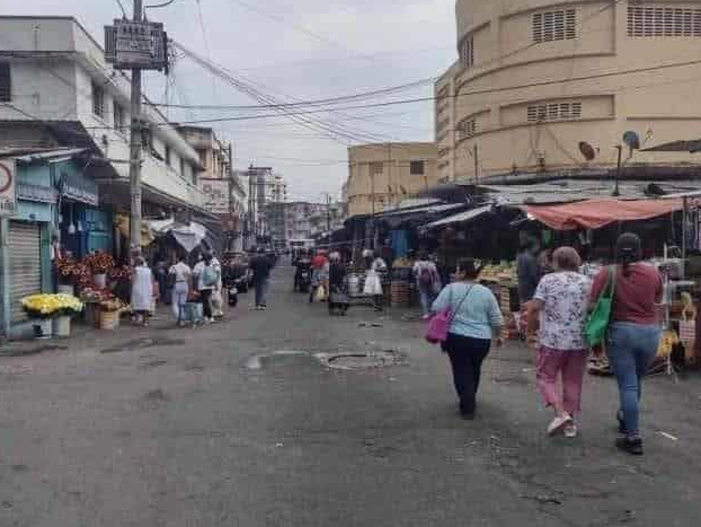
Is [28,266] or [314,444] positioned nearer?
[314,444]

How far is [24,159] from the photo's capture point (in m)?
14.8

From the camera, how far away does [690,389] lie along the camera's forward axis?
30.5 ft

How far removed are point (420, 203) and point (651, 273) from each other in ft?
67.4

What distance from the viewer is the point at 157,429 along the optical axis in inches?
286

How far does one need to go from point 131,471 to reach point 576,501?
3.37m

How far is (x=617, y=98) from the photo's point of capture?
83.6 ft

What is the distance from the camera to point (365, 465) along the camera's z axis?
596 centimetres

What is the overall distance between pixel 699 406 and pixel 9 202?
1123cm

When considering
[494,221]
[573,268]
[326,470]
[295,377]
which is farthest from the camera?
[494,221]

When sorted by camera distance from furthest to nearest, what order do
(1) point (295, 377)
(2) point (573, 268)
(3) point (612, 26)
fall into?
(3) point (612, 26)
(1) point (295, 377)
(2) point (573, 268)

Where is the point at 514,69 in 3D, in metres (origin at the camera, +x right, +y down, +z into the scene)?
(5.80, -6.86, 26.75)

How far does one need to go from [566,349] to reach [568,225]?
6732mm

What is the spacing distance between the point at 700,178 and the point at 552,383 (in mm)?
19599

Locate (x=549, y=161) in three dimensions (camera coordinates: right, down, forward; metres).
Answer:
(6.92, -3.53, 26.34)

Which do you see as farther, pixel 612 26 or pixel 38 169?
pixel 612 26

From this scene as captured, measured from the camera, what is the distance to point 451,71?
37.6 meters

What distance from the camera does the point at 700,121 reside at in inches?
1005

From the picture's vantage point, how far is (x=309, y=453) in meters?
6.33

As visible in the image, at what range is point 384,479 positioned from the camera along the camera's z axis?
5.61m

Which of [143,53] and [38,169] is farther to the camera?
[143,53]

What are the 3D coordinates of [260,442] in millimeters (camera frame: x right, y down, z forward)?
(-805, 1610, 6688)

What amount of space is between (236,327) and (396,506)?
12.1 m
